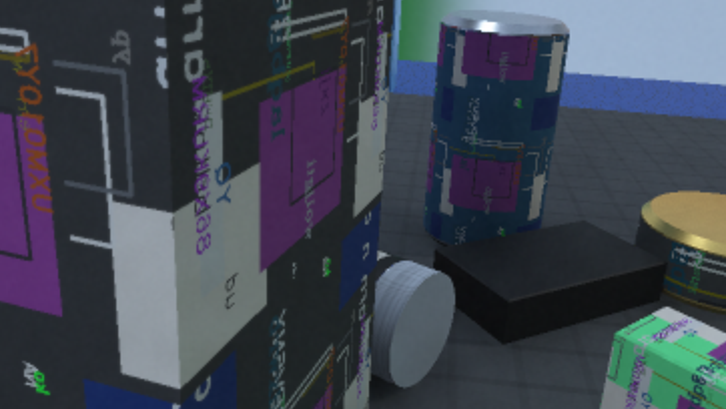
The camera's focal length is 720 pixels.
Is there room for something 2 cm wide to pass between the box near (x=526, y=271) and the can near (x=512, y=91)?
No
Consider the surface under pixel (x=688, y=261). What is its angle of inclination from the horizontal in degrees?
90
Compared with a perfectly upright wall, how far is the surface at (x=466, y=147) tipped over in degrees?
0
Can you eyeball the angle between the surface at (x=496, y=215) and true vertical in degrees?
0
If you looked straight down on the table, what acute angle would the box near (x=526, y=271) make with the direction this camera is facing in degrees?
61
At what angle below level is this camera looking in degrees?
21
